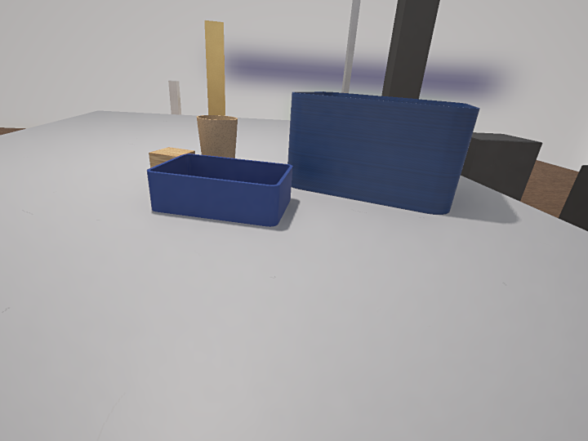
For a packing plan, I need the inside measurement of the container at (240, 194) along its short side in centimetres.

8

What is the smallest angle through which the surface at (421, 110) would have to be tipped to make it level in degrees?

90

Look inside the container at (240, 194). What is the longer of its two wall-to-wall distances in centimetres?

13

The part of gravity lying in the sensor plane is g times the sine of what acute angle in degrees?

66

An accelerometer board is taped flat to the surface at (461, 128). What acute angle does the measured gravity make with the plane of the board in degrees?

0

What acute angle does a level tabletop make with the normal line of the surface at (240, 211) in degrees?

0

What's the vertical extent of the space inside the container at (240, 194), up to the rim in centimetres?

4

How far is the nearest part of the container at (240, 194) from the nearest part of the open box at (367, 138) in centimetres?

4

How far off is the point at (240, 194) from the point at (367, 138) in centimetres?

17

